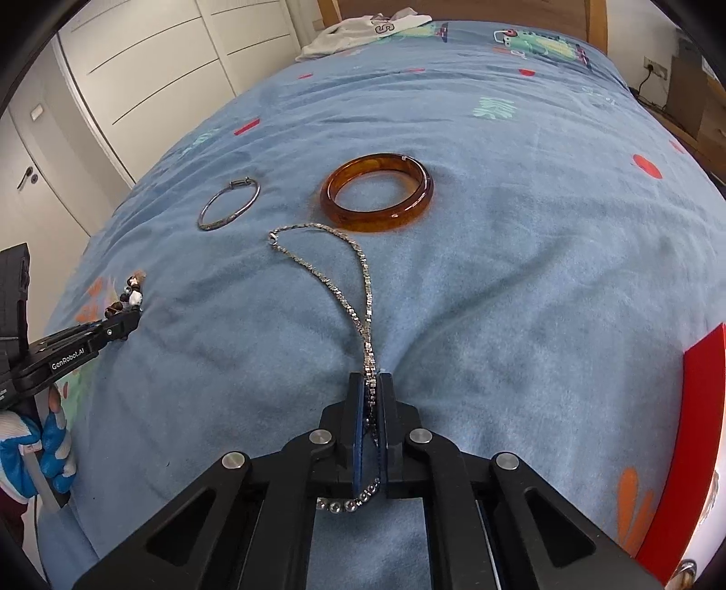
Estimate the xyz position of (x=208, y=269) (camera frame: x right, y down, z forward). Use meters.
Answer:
(-0.119, -0.030, 0.181)

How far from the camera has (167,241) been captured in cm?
22.0

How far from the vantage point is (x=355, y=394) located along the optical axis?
99 millimetres

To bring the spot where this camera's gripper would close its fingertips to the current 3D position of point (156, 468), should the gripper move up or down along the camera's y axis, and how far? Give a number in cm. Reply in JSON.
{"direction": "down", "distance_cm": 6.4}

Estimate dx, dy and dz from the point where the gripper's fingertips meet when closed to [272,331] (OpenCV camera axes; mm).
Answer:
(-52, -25, 10)

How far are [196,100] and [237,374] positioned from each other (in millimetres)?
1406

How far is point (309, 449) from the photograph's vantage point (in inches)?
2.72

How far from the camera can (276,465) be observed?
0.199 ft

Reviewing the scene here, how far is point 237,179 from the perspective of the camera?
0.804 ft

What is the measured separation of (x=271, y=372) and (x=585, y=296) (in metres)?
0.163

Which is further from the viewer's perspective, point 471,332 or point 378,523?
point 471,332

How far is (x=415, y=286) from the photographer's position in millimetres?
134

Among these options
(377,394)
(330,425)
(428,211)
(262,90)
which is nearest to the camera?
(330,425)

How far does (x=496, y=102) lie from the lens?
0.253m

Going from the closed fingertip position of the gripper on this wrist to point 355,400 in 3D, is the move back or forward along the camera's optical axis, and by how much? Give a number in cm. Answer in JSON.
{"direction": "back", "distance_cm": 3.4}

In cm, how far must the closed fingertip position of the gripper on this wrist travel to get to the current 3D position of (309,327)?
4.2

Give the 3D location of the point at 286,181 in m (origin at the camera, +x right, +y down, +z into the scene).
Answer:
(-0.070, -0.108, 0.211)

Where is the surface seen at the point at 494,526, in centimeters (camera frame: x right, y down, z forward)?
(3.0, 5.3, 4.8)

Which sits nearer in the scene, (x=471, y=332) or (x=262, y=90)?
(x=471, y=332)

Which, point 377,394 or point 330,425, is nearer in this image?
point 330,425

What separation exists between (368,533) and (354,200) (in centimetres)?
18.7

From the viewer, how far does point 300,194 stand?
197 millimetres

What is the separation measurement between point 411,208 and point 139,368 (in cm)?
22.7

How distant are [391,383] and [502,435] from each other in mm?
49

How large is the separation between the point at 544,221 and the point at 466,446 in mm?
136

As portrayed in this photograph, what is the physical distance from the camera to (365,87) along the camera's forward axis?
33.5 centimetres

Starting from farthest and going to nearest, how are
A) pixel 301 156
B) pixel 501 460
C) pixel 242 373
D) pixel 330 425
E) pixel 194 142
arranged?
1. pixel 194 142
2. pixel 301 156
3. pixel 242 373
4. pixel 330 425
5. pixel 501 460
